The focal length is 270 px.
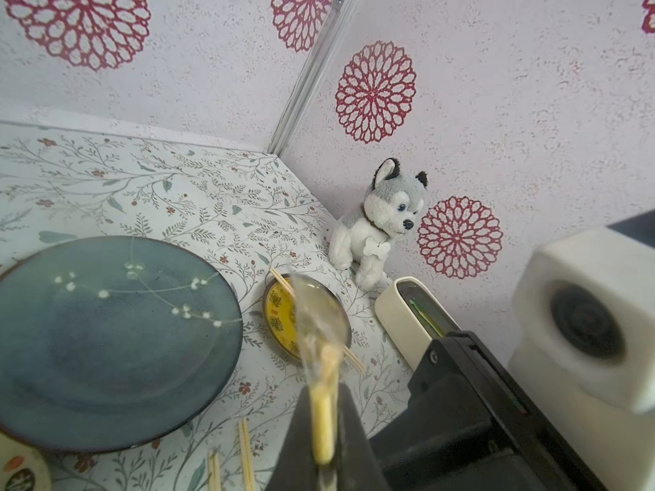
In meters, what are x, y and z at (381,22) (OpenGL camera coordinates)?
(0.127, 0.488, -0.635)

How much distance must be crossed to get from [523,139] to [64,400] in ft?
2.343

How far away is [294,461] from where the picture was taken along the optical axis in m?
0.060

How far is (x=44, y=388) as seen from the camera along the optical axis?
0.208m

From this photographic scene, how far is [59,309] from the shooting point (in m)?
0.247

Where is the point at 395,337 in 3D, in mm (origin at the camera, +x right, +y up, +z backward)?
(123, -157, -500)

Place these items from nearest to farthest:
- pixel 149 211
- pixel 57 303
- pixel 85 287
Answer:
pixel 57 303 < pixel 85 287 < pixel 149 211

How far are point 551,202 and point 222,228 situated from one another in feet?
1.967

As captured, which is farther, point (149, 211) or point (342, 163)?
point (342, 163)

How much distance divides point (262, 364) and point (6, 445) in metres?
0.201

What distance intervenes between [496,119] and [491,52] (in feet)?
0.389

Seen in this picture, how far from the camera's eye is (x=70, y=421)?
0.203 meters

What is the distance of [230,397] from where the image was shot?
0.291 metres

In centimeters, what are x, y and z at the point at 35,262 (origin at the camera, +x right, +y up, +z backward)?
(-26.2, -1.4, -25.1)

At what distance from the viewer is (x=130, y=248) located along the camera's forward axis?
1.062ft

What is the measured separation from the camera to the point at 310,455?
0.203 feet

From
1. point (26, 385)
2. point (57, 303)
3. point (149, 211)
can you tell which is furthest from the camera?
point (149, 211)

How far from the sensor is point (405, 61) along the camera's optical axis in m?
0.618

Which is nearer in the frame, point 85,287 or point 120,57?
point 85,287

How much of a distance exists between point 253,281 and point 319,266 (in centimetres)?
16.0

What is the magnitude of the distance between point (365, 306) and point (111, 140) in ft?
1.692

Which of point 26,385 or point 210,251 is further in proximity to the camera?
point 210,251

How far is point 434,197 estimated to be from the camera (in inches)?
24.73
